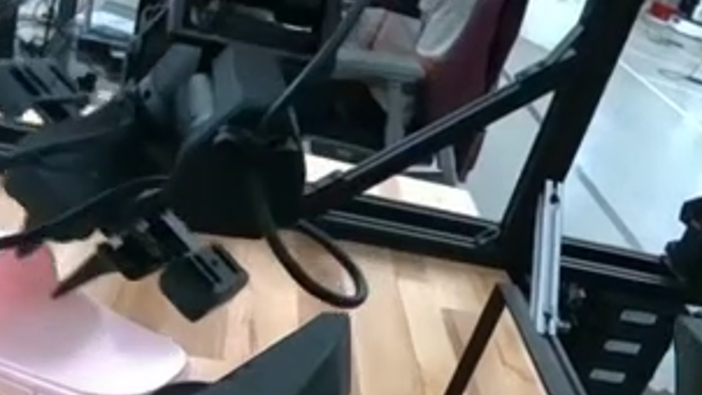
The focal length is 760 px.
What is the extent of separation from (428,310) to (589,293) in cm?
23.3

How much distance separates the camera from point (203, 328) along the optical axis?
58.5cm

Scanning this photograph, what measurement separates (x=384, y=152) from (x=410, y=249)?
0.370 feet

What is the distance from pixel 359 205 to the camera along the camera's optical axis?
0.80 metres

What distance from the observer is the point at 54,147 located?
0.41 m

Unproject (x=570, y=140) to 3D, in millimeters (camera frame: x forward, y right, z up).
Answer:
(730, 219, 57)

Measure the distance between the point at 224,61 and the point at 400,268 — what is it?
42.3 cm

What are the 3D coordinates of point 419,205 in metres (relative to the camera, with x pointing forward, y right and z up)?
(0.837, 0.078, -0.009)

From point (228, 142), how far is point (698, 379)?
26.9 cm

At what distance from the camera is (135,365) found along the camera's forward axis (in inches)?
19.07

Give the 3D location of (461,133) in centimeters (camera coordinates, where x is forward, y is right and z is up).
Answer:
(71.5, 10.7, 6.1)

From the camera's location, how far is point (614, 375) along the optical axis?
2.831 feet

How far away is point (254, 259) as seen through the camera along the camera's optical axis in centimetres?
69.2

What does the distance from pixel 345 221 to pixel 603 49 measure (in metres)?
0.30

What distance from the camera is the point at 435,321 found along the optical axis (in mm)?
677

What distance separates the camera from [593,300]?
2.688 feet

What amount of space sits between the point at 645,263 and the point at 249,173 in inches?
25.77

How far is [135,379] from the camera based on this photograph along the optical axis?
1.553ft
